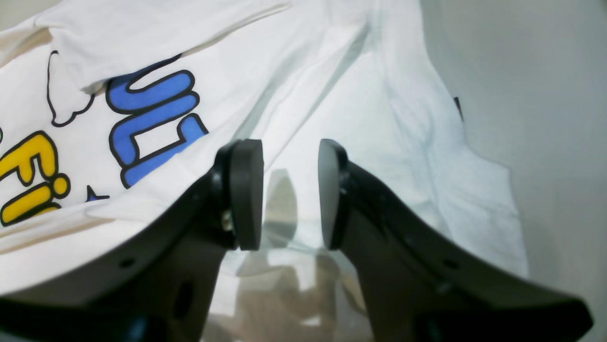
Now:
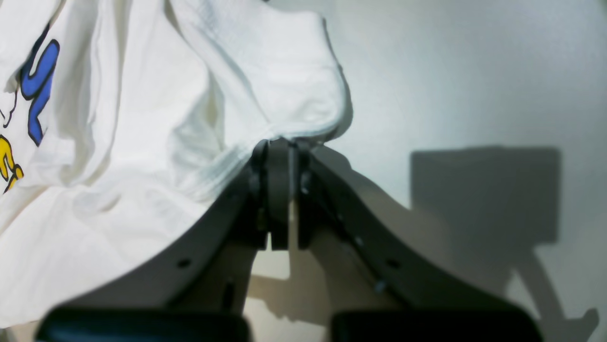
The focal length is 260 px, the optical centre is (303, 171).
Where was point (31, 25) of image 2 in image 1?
[166, 46]
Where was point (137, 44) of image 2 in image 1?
[318, 120]
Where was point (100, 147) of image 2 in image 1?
hidden
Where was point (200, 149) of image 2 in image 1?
hidden
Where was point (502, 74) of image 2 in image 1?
out of view
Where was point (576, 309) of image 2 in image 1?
out of view
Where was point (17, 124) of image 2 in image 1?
[85, 130]
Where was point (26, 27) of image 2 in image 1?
[156, 45]
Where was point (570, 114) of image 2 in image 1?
out of view
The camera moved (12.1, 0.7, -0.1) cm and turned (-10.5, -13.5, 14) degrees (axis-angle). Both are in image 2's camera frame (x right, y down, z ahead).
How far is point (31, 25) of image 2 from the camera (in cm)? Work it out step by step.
Match in image 1: (166, 46)
Lens distortion: too large to triangulate
Depth ≈ 18.2 cm
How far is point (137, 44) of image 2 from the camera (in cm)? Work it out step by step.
Match in image 1: (318, 120)
Lens distortion: small
Corrected for the turn = (318, 120) rotated by (10.5, 13.5, -14) degrees = (363, 55)
Disparity in x = 363 - 137 = 226 px
Pixels from centre = 363 - 303 = 60 px
Depth = (focal length × move right - pixels from centre × move ahead) / disparity = (260 × 12.1 - 60 × (-0.1)) / 226 = (3146 - (-6)) / 226 = 3152 / 226 = 13.9 cm
